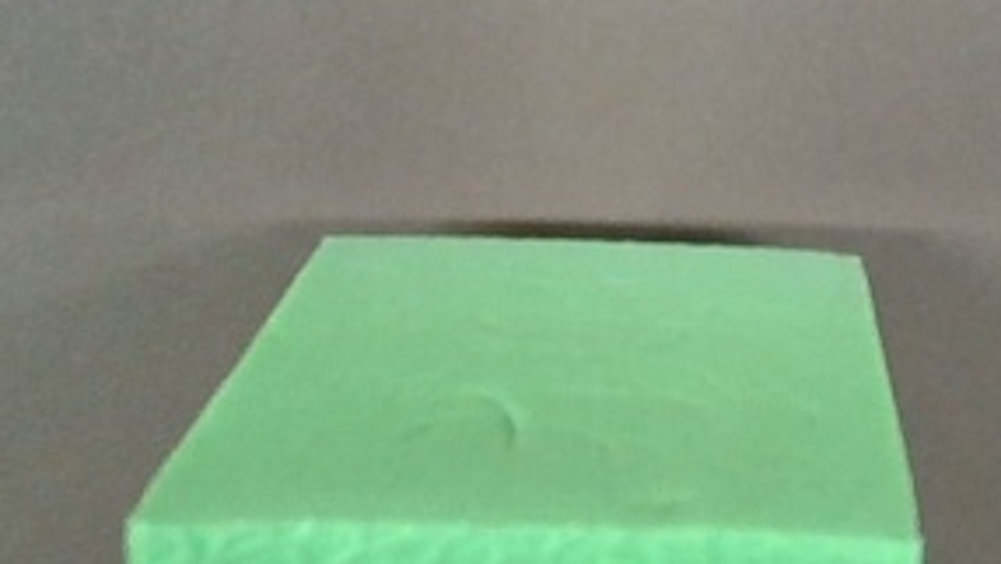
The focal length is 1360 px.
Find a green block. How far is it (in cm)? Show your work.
Pixel: (519, 499)
Opposite edges: (138, 507), (915, 507)
Size in pixels = 915 - 138 = 777 px
True size: about 5.8 cm
Distance from the camera = focal length * true size / size in pixels = 1360 * 5.8 / 777 = 10.2 cm
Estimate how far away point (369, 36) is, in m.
0.17
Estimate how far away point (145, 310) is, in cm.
17.4
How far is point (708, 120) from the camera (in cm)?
17.2
